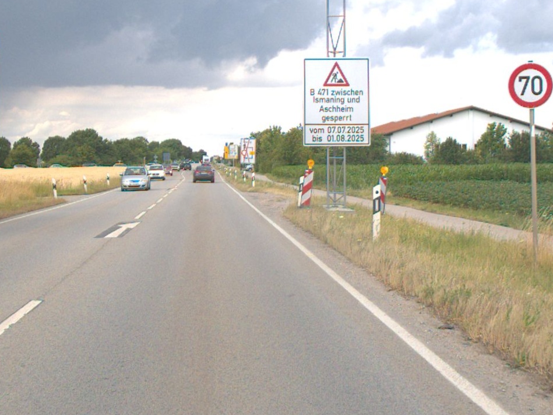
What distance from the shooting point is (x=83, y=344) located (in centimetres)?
790

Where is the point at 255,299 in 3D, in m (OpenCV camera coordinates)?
(-0.24, 0.98, 10.56)

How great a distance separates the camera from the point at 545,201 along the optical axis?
2771 cm

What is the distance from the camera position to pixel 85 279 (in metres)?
12.1

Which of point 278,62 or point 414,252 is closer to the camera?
point 414,252

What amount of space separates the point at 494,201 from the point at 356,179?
26.4 metres

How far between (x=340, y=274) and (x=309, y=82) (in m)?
15.5

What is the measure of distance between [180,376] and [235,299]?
12.2 ft

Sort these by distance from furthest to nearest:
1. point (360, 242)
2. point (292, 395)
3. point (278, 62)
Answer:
point (278, 62) → point (360, 242) → point (292, 395)

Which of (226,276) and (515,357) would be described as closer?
(515,357)

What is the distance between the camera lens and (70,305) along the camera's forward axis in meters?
10.0

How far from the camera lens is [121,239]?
60.4 feet

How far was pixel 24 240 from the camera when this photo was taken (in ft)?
60.9

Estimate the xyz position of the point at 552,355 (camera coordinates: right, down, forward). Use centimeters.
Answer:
(201, 103, 707)

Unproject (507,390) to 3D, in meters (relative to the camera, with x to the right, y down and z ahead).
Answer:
(1.54, 1.16, 6.44)

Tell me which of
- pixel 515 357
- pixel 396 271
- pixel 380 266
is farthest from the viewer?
pixel 380 266

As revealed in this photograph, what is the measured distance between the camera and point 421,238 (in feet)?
51.2

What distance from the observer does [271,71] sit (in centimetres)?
2795

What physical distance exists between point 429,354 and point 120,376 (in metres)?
2.51

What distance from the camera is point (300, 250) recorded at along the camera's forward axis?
1649cm

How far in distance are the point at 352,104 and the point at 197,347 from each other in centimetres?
2075

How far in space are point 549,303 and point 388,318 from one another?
1.54 metres

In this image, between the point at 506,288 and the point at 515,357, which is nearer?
the point at 515,357
